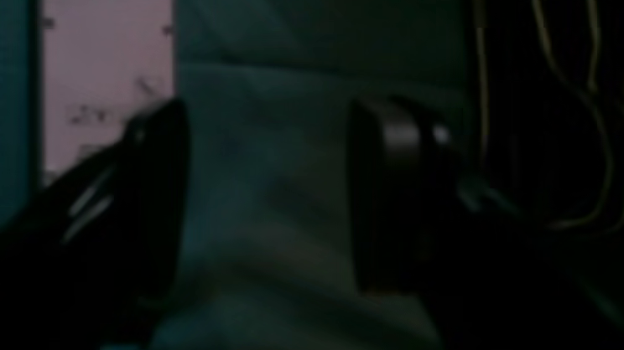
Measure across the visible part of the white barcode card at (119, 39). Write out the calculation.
Actual span ≈ 4.5 cm
Edge pixels: (41, 41), (172, 39)
Span in the image = √((172 − 41)² + (41 − 39)²) = 131 px
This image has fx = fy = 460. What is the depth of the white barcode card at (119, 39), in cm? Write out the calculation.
Distance = focal length × actual span / span in the image = 460 × 4.5 / 131 = 15.8 cm
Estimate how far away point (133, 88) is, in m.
0.167
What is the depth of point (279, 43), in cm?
20.4
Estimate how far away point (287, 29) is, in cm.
20.5
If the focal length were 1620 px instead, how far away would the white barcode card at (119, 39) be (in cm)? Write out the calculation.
Distance = focal length × actual span / span in the image = 1620 × 4.5 / 131 = 55.6 cm
